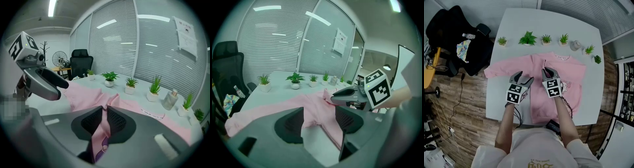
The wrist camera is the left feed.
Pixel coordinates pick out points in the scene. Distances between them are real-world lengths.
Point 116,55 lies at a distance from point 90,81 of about 59.8 cm.
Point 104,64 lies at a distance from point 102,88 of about 72.1 cm.
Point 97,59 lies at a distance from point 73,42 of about 200.6 cm.
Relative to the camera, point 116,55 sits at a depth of 69.8 cm.
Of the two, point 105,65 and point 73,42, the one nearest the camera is point 105,65.
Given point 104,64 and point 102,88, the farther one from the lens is point 104,64.
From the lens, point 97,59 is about 100.3 cm away.
